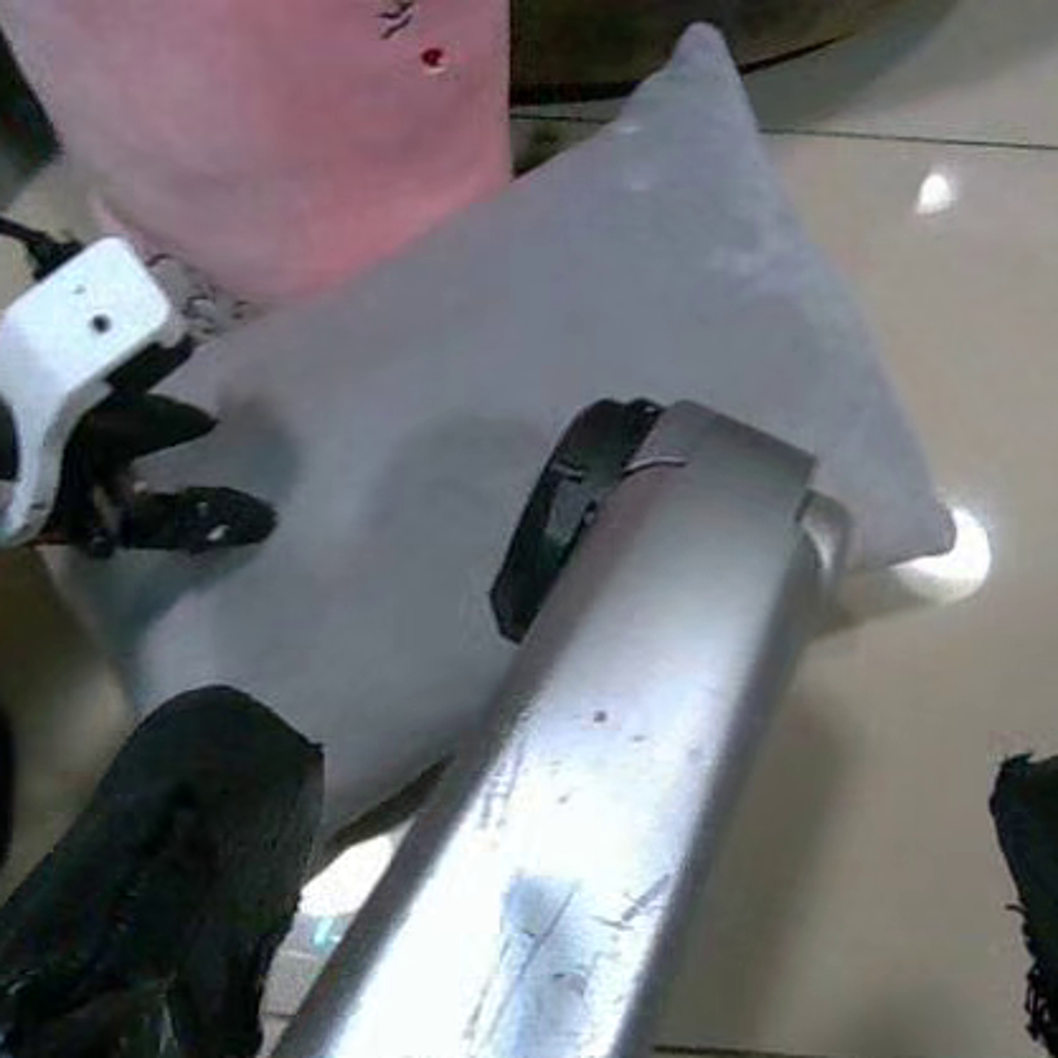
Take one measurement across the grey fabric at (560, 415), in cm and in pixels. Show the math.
True size: about 41.0 cm
Opposite edges: (106, 641), (836, 279)
Apparent size = sqrt((836 - 106)^2 + (641 - 279)^2) = 815 px
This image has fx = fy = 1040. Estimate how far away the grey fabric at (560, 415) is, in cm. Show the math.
Depth = focal length * true size / apparent size = 1040 * 41.0 / 815 = 52.3 cm
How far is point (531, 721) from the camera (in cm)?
20.4
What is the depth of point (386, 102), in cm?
45.6
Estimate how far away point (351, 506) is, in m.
0.480
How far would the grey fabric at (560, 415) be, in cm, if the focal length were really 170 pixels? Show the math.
Depth = focal length * true size / apparent size = 170 * 41.0 / 815 = 8.6 cm
